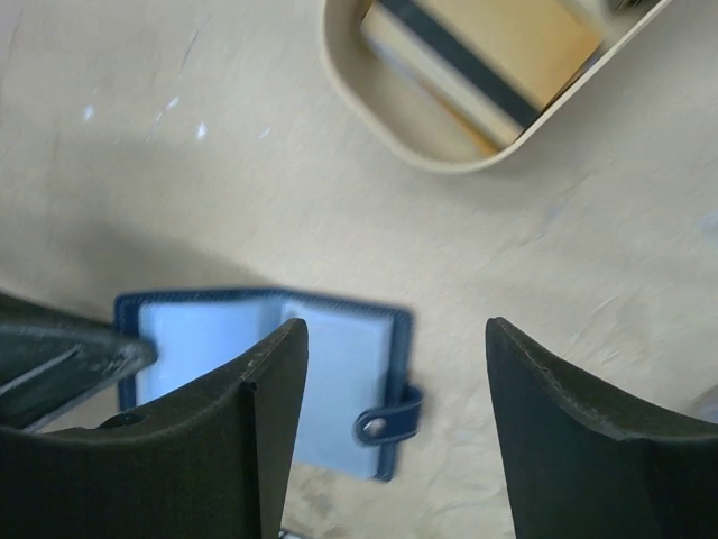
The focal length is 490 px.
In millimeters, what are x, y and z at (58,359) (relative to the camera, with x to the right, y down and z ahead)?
(-138, 42, 236)

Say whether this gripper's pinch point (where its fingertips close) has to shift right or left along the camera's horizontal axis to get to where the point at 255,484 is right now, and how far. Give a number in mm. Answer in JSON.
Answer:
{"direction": "left", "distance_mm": 32}

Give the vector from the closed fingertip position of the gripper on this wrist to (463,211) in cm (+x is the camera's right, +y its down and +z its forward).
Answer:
(4.1, -4.6, 9.0)

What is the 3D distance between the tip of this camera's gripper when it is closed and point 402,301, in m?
0.11

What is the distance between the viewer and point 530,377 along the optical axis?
9.6cm

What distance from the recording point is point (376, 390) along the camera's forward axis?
0.859 ft

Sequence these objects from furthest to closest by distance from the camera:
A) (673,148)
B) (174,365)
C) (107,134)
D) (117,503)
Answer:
(107,134), (174,365), (673,148), (117,503)

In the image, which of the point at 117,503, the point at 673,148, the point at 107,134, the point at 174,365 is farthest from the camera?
the point at 107,134

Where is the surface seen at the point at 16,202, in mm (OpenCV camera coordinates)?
(-210, -41, 316)

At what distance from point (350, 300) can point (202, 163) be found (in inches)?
4.33

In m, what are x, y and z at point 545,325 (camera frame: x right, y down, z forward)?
(0.094, 0.028, 0.238)

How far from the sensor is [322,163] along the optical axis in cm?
25.4

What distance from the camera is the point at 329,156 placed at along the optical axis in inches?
9.94

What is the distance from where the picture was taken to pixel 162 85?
271 millimetres

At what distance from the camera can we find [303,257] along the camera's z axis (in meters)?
0.27

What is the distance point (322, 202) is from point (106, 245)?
0.462ft

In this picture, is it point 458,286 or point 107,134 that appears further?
point 107,134

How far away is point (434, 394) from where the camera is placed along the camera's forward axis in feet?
0.86

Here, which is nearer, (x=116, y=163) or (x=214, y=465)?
(x=214, y=465)

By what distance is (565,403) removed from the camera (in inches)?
3.10

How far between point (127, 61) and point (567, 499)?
29.5cm

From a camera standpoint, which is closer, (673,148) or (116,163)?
(673,148)

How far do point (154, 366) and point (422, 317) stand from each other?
0.14 metres

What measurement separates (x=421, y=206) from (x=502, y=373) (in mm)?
135

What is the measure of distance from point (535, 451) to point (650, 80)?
0.615 ft

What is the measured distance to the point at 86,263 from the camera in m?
0.31

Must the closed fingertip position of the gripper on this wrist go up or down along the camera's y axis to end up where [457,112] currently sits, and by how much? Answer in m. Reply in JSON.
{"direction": "up", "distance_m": 0.087}
